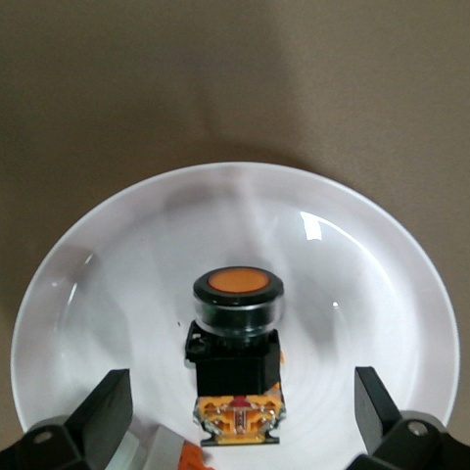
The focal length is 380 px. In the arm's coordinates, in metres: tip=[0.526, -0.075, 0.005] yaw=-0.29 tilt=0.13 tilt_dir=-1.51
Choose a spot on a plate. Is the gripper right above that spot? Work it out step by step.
Plate: pixel (107, 304)
Where the gripper would land: (242, 374)
Offset right in the image ≈ -0.057 m
Offset up in the image ≈ 0.031 m
Image right, in the arm's axes = (cos(yaw), sin(yaw)) = (cos(-0.29), sin(-0.29)) = (0.958, -0.286)
Image up, in the arm's axes = (-sin(yaw), cos(yaw)) = (0.286, 0.958)
Move = offset right × image right + offset up × image up = -0.057 × (0.958, -0.286) + 0.031 × (0.286, 0.958) = (-0.046, 0.046) m
Goal = tip + move = (0.526, -0.075) + (-0.046, 0.046) = (0.480, -0.029) m
Distance to move = √((-0.046)² + 0.046²) = 0.065 m
Lined up (within 0.02 m)? 0.065 ≥ 0.02, so no
